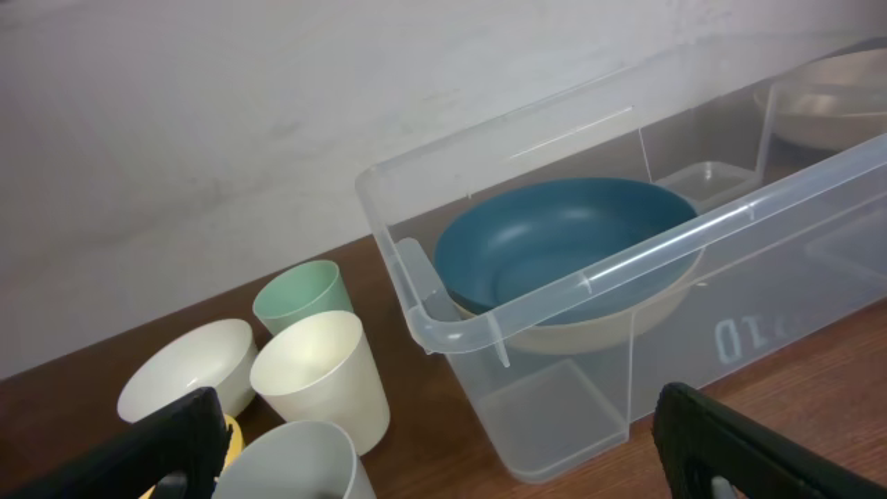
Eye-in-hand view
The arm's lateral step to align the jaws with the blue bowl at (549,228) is 9.9 cm right.
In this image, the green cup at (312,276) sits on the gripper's left.
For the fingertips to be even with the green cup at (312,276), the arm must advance 27.8 cm.
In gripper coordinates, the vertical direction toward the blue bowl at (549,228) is down.
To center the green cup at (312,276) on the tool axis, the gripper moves 11.8 cm left and 12.5 cm down.
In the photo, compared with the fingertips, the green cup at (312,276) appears higher.
